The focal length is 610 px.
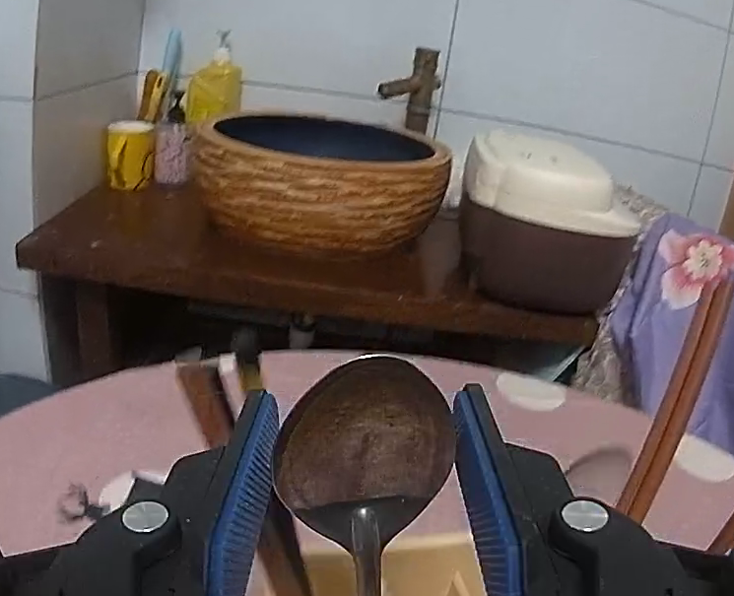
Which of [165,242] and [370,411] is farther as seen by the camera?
[165,242]

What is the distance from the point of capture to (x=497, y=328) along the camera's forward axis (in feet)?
2.482

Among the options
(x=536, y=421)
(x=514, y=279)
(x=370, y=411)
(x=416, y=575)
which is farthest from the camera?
(x=514, y=279)

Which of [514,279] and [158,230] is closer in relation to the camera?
[514,279]

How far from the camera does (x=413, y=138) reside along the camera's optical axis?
0.955 m

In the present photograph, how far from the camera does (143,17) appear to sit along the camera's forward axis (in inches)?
39.54

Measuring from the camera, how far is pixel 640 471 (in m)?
0.207

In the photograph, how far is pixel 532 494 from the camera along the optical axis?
87mm

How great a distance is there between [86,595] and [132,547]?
0.010m

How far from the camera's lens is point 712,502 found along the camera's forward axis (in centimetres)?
43.9

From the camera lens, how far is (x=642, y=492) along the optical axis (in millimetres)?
205

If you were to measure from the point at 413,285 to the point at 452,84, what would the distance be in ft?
1.633

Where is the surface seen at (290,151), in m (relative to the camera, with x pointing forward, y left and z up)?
(0.998, 0.131, 0.247)

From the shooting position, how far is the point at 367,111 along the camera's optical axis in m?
1.099

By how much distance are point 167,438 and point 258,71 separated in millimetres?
817

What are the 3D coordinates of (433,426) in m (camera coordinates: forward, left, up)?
(0.122, -0.014, -0.026)

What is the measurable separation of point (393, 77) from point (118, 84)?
508 mm

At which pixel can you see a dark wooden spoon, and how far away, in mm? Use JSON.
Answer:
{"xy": [365, 459], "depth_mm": 121}
